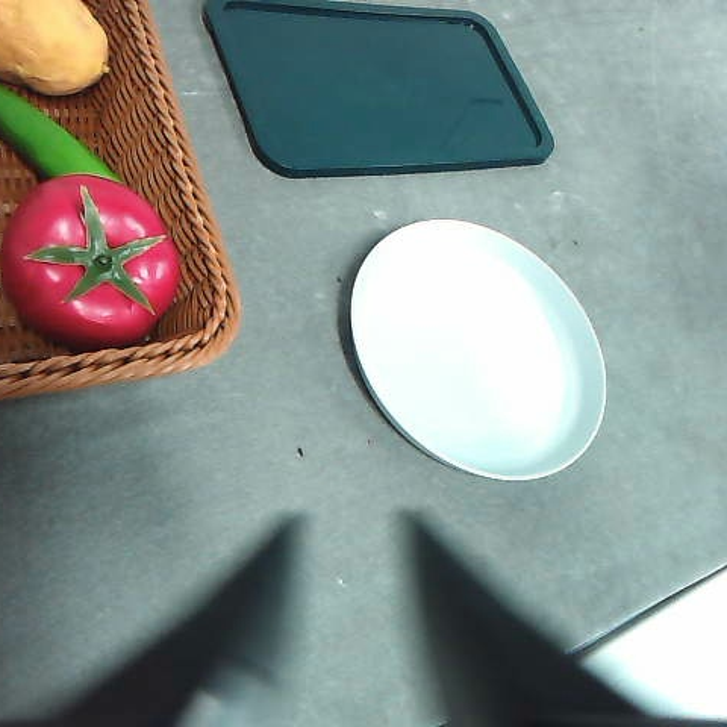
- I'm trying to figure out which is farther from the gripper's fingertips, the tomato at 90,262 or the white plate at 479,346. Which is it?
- The white plate
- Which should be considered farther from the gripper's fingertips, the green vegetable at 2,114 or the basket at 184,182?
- The green vegetable
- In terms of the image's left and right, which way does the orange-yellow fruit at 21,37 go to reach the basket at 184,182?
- Right
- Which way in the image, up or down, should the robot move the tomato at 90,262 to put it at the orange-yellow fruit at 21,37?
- Up
